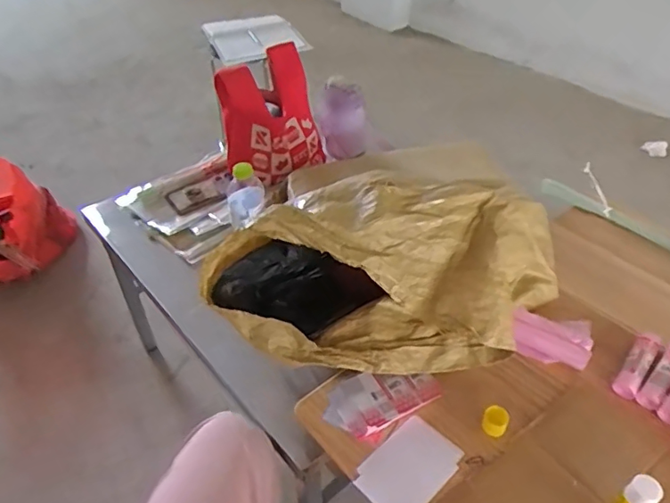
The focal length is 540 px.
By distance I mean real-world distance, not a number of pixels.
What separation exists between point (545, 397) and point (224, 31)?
2.416 metres

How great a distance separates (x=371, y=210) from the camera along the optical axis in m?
0.746

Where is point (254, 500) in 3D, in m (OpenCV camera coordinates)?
(-0.110, 0.339, 0.732)

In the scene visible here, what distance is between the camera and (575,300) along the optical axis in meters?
0.881

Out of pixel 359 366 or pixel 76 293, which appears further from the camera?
pixel 76 293

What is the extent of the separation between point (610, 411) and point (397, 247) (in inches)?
14.10

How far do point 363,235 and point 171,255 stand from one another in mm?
569

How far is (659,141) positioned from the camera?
216.9 centimetres

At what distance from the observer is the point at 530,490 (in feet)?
2.164

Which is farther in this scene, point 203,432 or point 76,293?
point 76,293

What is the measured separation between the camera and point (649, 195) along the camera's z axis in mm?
2237

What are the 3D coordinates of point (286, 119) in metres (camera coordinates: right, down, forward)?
(-0.107, -0.291, 1.183)

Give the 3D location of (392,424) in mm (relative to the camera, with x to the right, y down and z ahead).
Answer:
(77, 232, 723)

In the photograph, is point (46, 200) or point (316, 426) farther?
point (46, 200)

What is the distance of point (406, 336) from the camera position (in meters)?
0.750

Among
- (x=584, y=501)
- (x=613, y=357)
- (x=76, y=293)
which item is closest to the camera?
(x=584, y=501)

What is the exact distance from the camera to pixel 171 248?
1164 millimetres

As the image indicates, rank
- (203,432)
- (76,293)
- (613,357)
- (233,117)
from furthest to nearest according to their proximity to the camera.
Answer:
(76,293) → (233,117) → (613,357) → (203,432)

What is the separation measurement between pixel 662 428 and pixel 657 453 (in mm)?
38

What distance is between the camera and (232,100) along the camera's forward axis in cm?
122.8

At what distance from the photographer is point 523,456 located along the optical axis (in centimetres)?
68.8

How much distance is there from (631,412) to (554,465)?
0.454 feet

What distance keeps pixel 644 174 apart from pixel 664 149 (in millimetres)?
132
